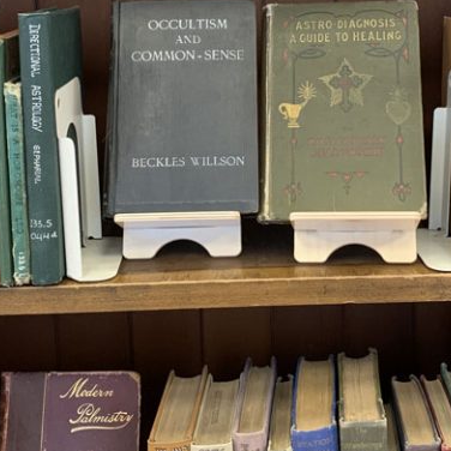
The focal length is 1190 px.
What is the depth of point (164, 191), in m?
0.890
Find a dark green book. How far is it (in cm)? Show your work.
Position in the image: (42, 131)
Edge pixels: (42, 283), (49, 11)
Size in pixels = √((49 - 42)² + (283 - 11)²) = 272 px
Real size ≈ 19.6 cm
Distance from the camera = focal length × real size / size in pixels = 1190 × 19.6 / 272 = 85.8 cm
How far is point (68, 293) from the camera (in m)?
0.863
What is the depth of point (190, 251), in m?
0.927
